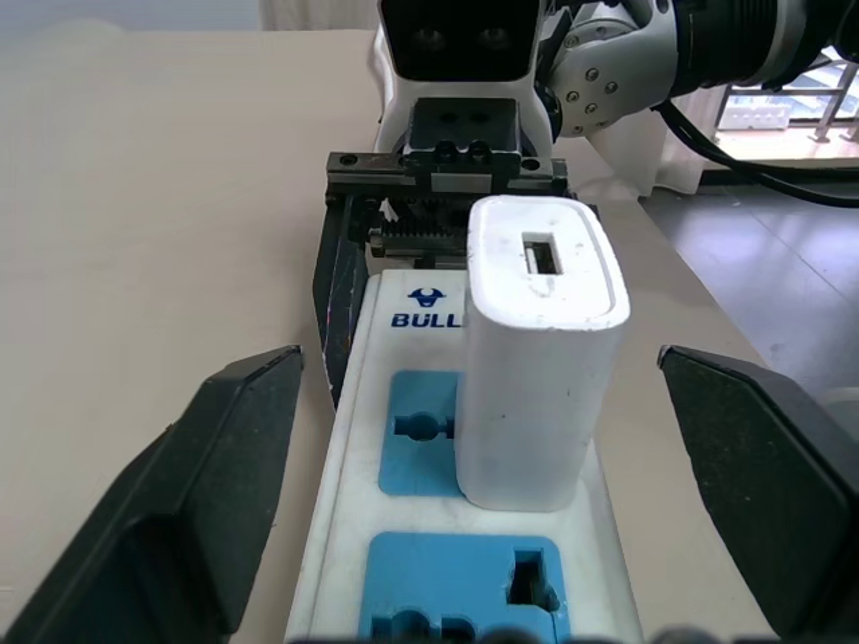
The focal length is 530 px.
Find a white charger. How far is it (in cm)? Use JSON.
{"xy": [546, 301], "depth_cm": 8.1}
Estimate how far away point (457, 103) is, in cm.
17.3
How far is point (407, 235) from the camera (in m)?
0.189
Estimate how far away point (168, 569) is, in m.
0.060
